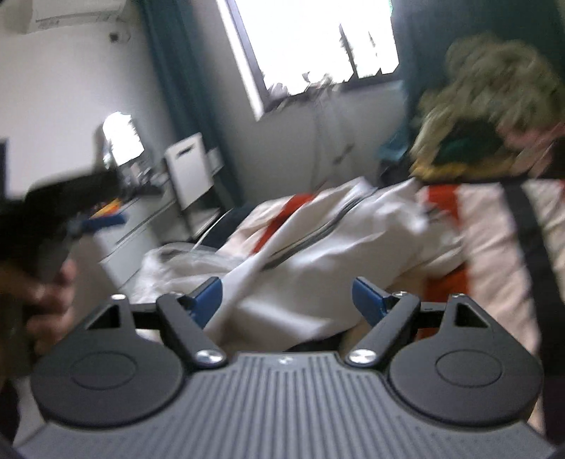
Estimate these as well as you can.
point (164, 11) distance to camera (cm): 151
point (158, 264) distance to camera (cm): 62
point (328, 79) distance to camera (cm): 152
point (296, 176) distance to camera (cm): 198
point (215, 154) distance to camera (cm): 200
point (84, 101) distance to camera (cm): 130
